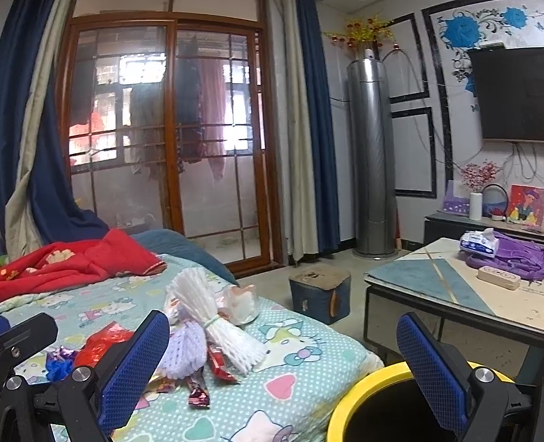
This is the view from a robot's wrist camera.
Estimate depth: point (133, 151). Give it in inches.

The range from the camera to point (133, 151) is 70.6 inches.

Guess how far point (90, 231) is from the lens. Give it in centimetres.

Seen from the camera, point (90, 231) lies at a depth of 138.8 centimetres.

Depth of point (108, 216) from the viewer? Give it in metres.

Point (108, 216) has a depth from the camera of 1.741 metres.

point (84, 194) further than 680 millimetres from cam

yes

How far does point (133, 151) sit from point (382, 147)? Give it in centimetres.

Measured in 3D, the distance from point (382, 147) to point (133, 151) is 199.6 centimetres.

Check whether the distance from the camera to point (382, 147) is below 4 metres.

yes

